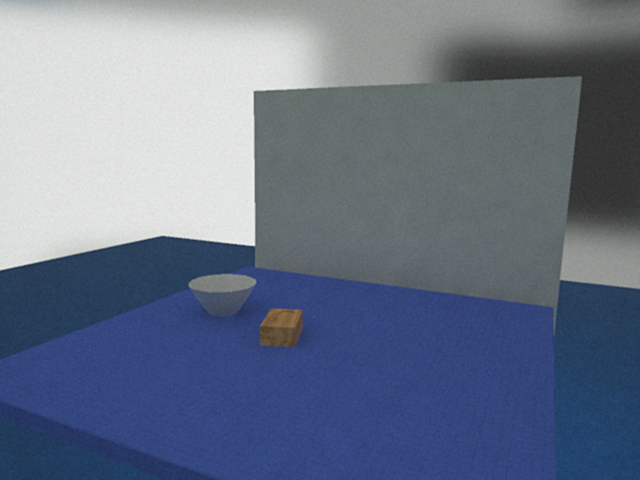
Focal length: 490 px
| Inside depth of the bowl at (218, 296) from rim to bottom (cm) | 6.2 |
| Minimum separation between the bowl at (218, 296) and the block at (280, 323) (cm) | 7.7 |
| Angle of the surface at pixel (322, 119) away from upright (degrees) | 0 |
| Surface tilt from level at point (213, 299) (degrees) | 60 |
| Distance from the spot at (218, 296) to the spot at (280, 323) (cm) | 16.8 |
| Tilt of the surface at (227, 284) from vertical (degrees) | 31 |
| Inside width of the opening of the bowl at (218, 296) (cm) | 14.3 |
